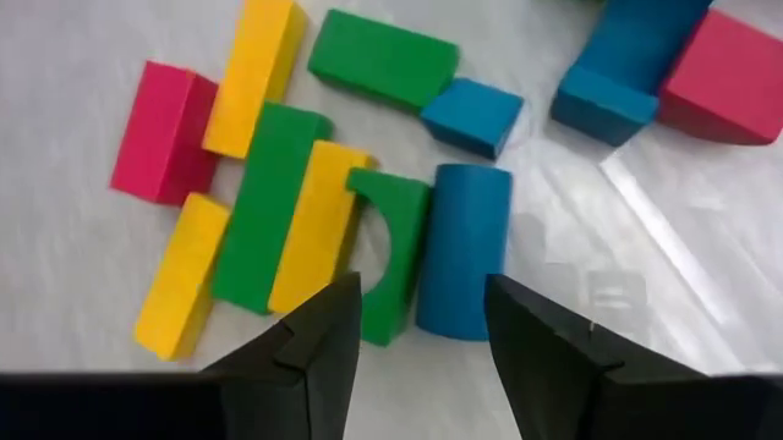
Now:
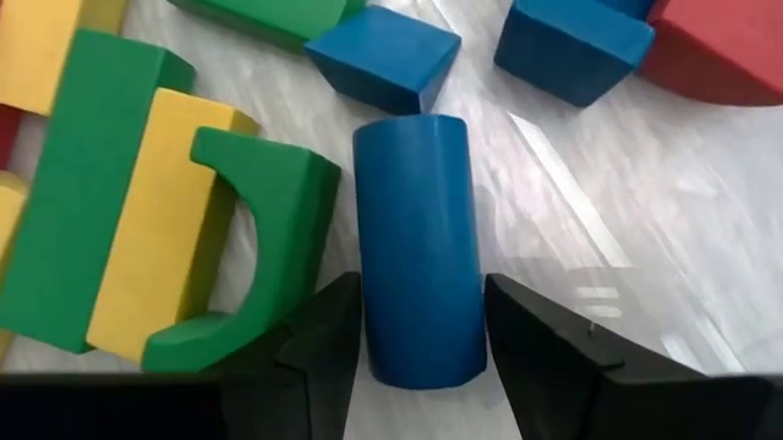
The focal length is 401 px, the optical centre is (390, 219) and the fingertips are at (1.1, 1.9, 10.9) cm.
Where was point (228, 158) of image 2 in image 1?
[369, 188]
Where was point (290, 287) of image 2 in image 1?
[409, 274]
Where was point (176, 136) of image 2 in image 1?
[328, 172]
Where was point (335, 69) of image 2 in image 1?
[437, 128]
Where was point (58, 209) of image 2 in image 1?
[251, 221]
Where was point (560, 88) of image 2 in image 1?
[599, 134]
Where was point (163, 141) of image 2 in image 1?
[319, 175]
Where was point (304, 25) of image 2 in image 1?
[414, 96]
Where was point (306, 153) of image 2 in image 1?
[421, 184]
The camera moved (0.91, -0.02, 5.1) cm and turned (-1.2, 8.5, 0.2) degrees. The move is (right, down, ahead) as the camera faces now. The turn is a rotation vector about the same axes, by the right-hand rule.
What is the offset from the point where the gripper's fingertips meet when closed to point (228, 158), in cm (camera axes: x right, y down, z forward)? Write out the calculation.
Match in image 1: (369, 188)
Lens distortion: small
Corrected for the turn = (369, 188) rotated by (1.2, -8.5, -0.2) degrees = (308, 179)
Parallax in x = 308 - 228 = 80 px
Pixels from centre = 308 - 390 = -82 px
Depth = (focal length · move right - pixels from centre · move ahead) / parallax = (401 · 0.91 - (-82) · 5.1) / 80 = (364.91 - (-418.2)) / 80 = 783.11 / 80 = 9.8 cm
Right of the camera = (x - centre x) · depth / focal length = (228 - 390) · 9.8 / 401 = -4.0 cm
Down from the camera = (y - centre y) · depth / focal length = (158 - 219) · 9.8 / 401 = -1.5 cm
Offset = (right, down, depth) - fingertips = (-4.0, -1.5, 9.8) - (1.1, 1.9, 10.9) = (-5.1, -3.4, -1.1) cm
Between the fingers? no
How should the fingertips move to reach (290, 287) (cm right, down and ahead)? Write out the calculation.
Match in image 1: (409, 274)
Lens distortion: small
Corrected for the turn = (409, 274) rotated by (1.2, -8.5, -0.2) degrees = (350, 266)
Parallax in x = 350 - 290 = 60 px
Pixels from centre = 350 - 390 = -40 px
Depth = (focal length · move right - pixels from centre · move ahead) / parallax = (401 · 0.91 - (-40) · 5.1) / 60 = (364.91 - (-204)) / 60 = 568.91 / 60 = 9.5 cm
Right of the camera = (x - centre x) · depth / focal length = (290 - 390) · 9.5 / 401 = -2.4 cm
Down from the camera = (y - centre y) · depth / focal length = (287 - 219) · 9.5 / 401 = 1.6 cm
Offset = (right, down, depth) - fingertips = (-2.4, 1.6, 9.5) - (1.1, 1.9, 10.9) = (-3.5, -0.3, -1.4) cm
Between the fingers? maybe
